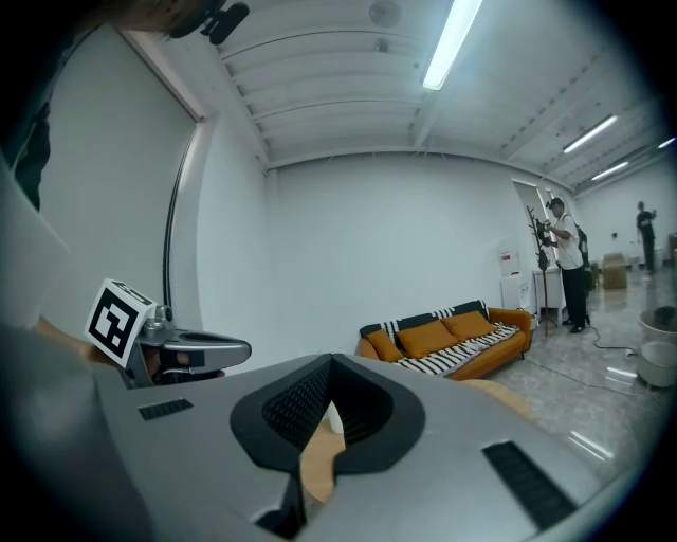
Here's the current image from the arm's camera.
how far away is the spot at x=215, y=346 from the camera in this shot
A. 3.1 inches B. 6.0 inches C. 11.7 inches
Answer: B
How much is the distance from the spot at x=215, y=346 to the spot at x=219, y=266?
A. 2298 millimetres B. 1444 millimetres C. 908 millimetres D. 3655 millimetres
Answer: C
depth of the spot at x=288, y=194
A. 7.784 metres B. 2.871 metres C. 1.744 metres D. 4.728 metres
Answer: C
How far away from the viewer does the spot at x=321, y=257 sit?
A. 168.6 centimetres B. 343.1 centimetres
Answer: A
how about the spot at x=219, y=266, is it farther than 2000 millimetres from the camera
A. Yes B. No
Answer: B
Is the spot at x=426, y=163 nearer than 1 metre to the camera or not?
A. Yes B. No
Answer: B
